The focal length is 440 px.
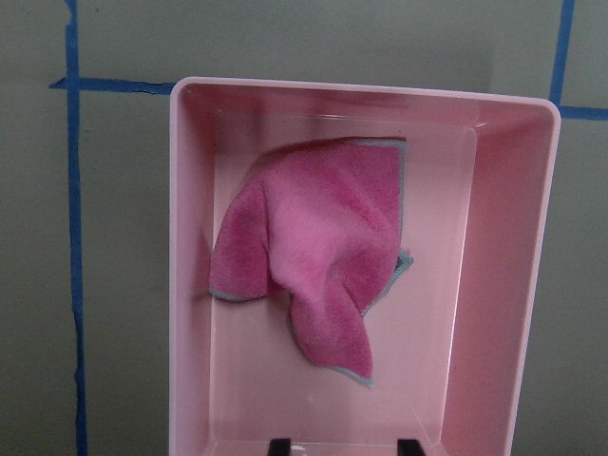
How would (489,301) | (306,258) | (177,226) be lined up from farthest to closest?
(489,301), (306,258), (177,226)

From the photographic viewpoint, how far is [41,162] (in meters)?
0.370

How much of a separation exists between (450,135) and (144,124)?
0.258 meters

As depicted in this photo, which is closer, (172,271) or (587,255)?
(172,271)

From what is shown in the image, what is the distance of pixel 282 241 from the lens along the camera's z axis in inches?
12.66

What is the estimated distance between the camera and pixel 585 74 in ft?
1.222

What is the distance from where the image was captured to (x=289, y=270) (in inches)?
12.51

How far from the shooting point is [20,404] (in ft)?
1.325

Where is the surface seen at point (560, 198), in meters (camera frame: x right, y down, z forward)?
(0.227, -0.025, 0.389)

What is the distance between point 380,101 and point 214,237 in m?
0.178

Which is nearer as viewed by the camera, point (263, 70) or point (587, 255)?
point (263, 70)

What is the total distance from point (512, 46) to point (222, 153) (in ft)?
0.848

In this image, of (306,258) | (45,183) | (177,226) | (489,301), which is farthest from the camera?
(45,183)

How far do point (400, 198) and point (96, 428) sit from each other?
35.1 cm

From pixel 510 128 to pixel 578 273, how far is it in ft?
0.558

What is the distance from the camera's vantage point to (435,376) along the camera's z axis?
0.409 meters

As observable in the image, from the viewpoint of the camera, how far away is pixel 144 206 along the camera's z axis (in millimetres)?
378

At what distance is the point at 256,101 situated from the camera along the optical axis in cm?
32.2

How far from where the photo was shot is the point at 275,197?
0.334 meters

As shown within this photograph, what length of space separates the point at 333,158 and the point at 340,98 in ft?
0.218

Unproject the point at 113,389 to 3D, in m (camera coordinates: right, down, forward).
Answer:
(-0.176, 0.151, 0.404)

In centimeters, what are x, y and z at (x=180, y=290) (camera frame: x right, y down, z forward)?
(-8.4, 4.3, 29.7)
